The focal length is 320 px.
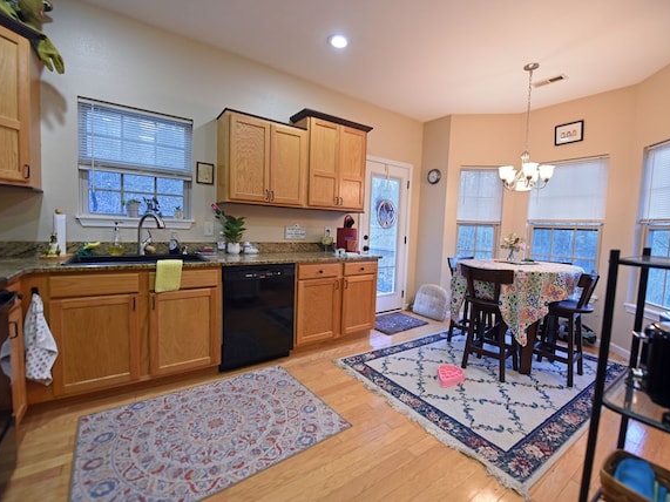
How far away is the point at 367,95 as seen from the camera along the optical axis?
3.76 metres

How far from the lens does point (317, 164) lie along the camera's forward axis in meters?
3.19

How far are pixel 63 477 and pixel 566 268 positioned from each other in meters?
3.62

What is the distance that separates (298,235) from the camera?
3521mm

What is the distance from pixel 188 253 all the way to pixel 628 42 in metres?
4.02

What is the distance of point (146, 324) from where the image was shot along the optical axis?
7.20ft

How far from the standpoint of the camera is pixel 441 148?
428 centimetres

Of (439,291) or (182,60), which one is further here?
(439,291)

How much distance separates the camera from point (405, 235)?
4488 millimetres

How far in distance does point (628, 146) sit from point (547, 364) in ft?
7.92

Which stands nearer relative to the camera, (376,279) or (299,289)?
(299,289)

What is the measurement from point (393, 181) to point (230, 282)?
2.75 metres

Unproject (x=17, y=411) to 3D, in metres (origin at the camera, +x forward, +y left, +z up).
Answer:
(1.74, 1.70, -0.86)

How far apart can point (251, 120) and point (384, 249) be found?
2.40m

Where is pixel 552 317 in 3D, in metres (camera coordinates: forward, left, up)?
(2.89, -2.02, -0.62)

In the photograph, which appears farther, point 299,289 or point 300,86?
point 300,86

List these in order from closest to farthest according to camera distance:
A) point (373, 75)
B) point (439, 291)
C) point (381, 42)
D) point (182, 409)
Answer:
point (182, 409) → point (381, 42) → point (373, 75) → point (439, 291)

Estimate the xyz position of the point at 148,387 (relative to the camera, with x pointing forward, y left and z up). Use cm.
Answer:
(232, 134, -98)

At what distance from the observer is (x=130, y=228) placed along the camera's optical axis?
2646 mm

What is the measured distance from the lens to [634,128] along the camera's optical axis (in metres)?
3.14

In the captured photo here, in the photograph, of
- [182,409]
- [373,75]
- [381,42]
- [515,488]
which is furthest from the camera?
[373,75]

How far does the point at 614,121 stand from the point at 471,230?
6.06ft

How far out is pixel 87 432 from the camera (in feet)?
5.98
